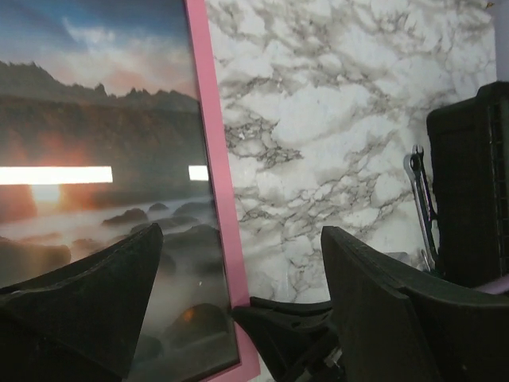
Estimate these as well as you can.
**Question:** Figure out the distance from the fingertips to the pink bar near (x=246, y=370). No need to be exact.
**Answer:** ~27 cm

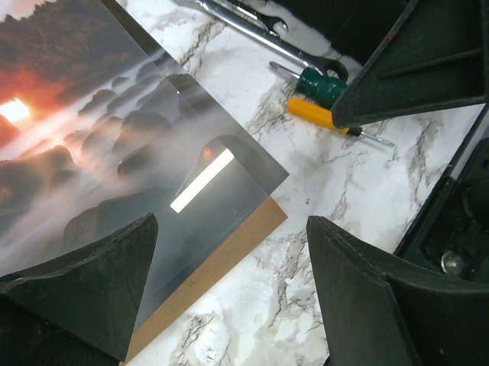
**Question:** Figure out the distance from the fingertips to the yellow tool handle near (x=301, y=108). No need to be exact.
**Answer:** ~22 cm

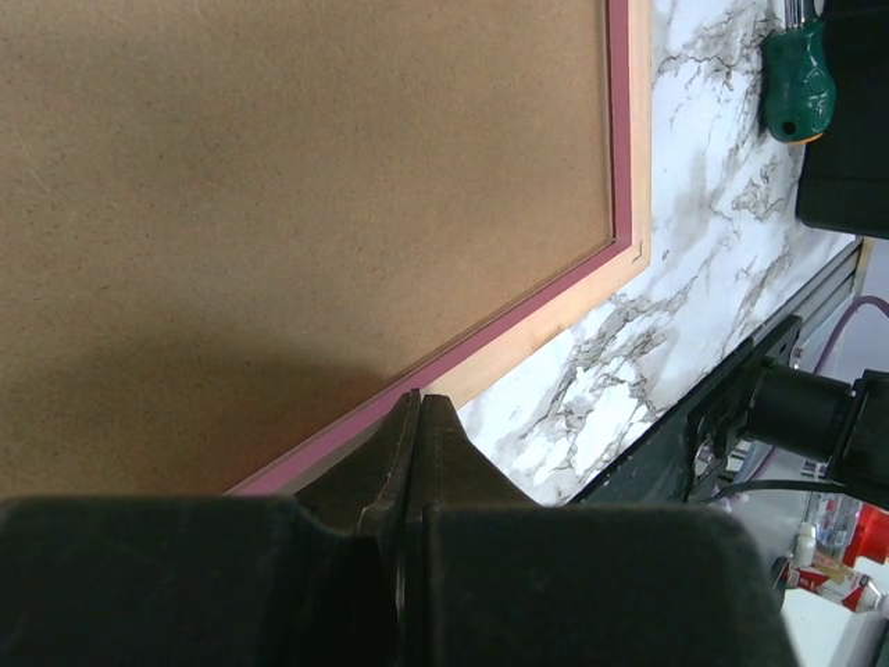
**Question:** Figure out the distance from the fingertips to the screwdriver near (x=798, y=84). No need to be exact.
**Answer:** ~29 cm

